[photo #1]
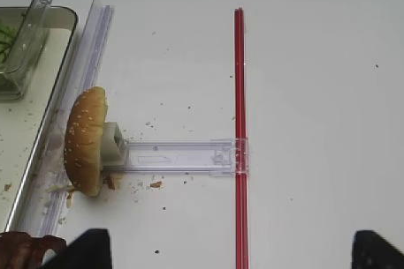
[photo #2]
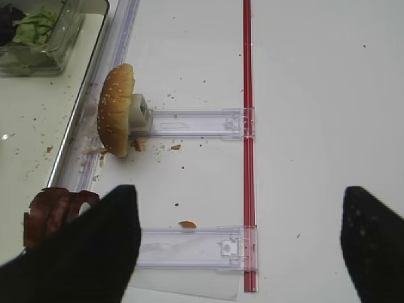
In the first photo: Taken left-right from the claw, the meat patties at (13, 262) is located 14.3 centimetres left.
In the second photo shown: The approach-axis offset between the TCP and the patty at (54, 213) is 14.0 centimetres.
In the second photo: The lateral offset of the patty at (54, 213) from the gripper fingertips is 14.3 centimetres left.
